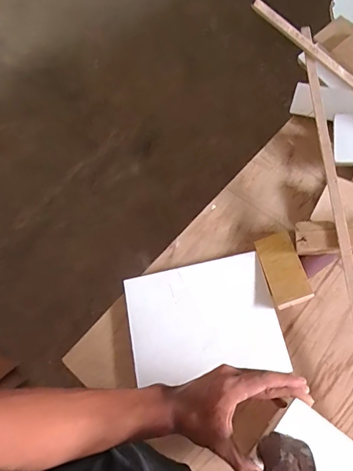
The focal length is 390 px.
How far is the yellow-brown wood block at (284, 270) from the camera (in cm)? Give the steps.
Opposite edges: (270, 234), (296, 304)
True size: about 13.0 cm
Size in pixels = sqrt((296 - 270)^2 + (304 - 234)^2) = 75 px
Distance = focal length * true size / size in pixels = 390 * 13.0 / 75 = 67.6 cm
